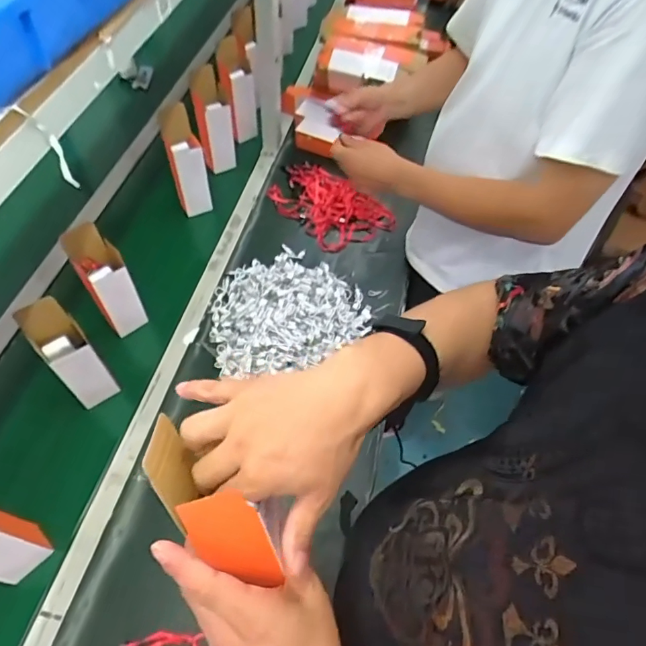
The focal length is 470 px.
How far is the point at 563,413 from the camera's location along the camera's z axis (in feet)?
0.991

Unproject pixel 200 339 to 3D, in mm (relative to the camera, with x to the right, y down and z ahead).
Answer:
(-246, 33, 942)

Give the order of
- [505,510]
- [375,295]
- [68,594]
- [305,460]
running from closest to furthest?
[505,510] < [305,460] < [68,594] < [375,295]

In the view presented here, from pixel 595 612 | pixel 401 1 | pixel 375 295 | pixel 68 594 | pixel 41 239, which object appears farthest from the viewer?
pixel 401 1

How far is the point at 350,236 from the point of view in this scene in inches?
43.99

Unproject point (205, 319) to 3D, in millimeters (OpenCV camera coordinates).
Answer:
(-243, -8, 971)

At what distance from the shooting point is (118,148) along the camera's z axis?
1.581 m

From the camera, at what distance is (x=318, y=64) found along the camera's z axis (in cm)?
130.0

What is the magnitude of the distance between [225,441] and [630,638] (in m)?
0.251

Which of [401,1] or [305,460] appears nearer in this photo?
[305,460]

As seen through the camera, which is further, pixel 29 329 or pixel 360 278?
pixel 360 278

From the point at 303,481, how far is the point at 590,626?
0.588 feet

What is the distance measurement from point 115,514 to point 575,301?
0.738m

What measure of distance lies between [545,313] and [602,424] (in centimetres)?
14.2

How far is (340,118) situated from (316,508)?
2.140 feet

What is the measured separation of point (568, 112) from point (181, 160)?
0.794 meters

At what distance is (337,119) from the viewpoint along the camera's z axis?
0.785m

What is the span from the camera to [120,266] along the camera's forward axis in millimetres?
834

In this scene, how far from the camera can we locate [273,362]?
35.27 inches

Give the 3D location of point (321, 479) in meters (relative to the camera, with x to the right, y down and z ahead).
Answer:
(-0.001, 0.110, 0.330)

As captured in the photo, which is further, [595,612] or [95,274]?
[95,274]

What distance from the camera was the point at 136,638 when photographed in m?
0.700

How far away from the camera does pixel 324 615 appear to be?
0.350 meters
